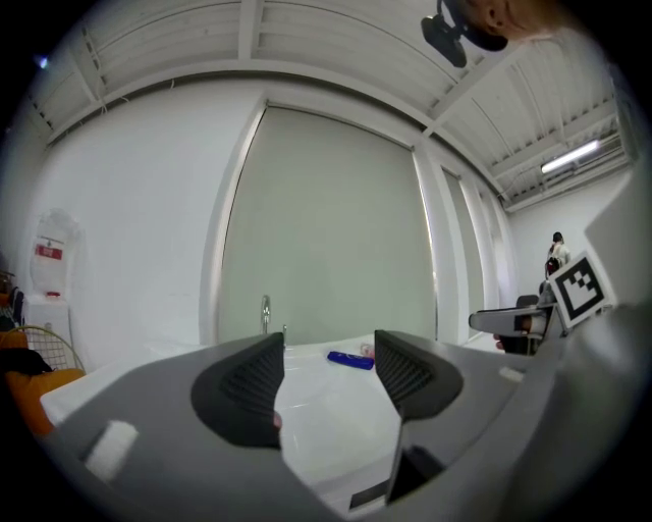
Which is farther out, the spot at pixel [437, 223] or the spot at pixel [325, 233]?
the spot at pixel [437, 223]
What's the depth of the spot at pixel [229, 237] in this frame? No need to be exact.
~687 millimetres
depth from camera for the spot at pixel [227, 323]
No need to be exact.
~611 millimetres
